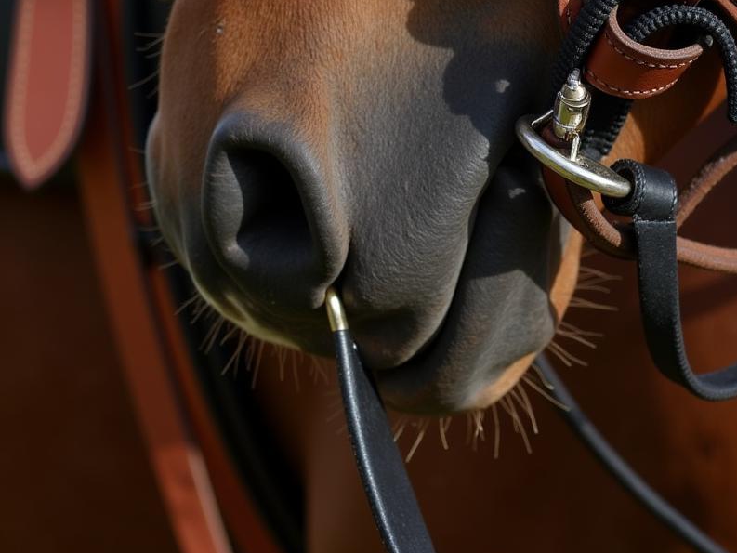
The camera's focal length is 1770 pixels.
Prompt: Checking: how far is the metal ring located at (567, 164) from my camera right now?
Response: 60.6 centimeters

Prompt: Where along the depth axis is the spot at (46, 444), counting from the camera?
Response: 104.1 centimeters

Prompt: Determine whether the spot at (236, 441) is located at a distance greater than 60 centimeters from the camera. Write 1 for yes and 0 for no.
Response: 1

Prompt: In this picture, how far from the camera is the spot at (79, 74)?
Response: 95.7 centimeters

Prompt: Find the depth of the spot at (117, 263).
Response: 96.8 centimeters

